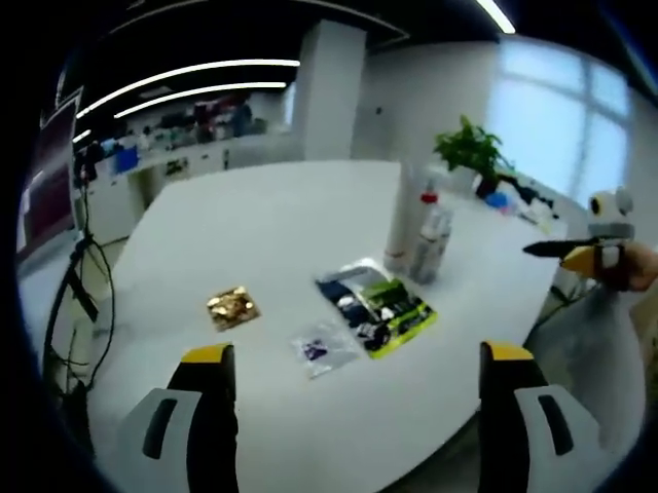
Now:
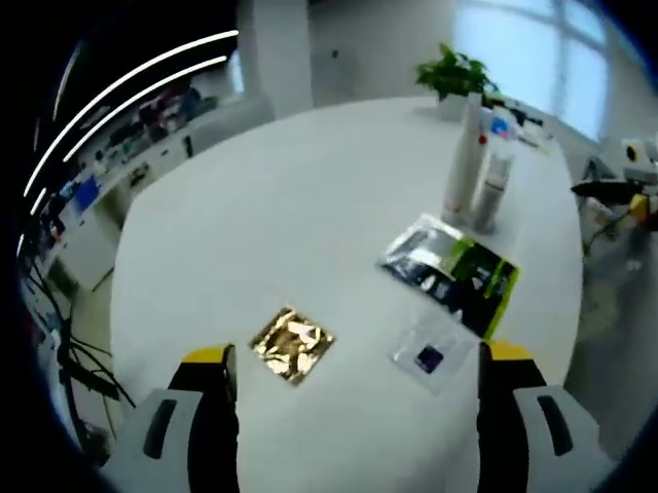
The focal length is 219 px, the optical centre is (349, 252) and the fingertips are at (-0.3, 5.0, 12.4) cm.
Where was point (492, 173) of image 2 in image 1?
[427, 226]
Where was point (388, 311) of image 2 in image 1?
[303, 311]
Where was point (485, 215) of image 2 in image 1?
[419, 264]
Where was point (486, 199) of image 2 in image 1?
[420, 250]
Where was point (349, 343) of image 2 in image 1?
[268, 321]
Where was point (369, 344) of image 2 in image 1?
[280, 327]
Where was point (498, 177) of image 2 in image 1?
[430, 230]
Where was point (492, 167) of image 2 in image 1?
[428, 221]
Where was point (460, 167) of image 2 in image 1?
[397, 219]
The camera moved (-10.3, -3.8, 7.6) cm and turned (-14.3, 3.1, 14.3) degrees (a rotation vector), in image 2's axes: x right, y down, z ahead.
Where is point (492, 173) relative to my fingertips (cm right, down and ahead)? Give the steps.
Same point in image 1: (427, 226)
Lens distortion: too large to triangulate
Depth by eye ≈ 21.1 cm
Right of the camera ≈ 17.4 cm
Down from the camera ≈ -9.7 cm
Offset = (right, down, depth) − fingertips = (17.4, -9.7, 21.1) − (-0.3, 5.0, 12.4) = (17.7, -14.7, 8.7) cm
Between the fingers? no
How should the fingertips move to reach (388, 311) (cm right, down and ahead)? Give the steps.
Same point in image 1: (303, 311)
Lens distortion: small
With the camera's turn undone = (303, 311) rotated by (14.3, -3.1, -14.3) degrees = (302, 266)
Parallax in x = 302 − 388 = -86 px
Pixels from centre = 302 − 349 = -47 px
Depth = (focal length × move right − pixels from centre × move ahead) ÷ parallax = (219 × (-10.3) − (-47) × 7.6) ÷ (-86) = (-2255.7 − (-357.2)) ÷ (-86) = -1898.5 ÷ (-86) = 22.1 cm
Right of the camera ≈ 4.0 cm
Down from the camera ≈ 6.1 cm
Offset = (right, down, depth) − fingertips = (4.0, 6.1, 22.1) − (-0.3, 5.0, 12.4) = (4.3, 1.1, 9.7) cm
Between the fingers? no
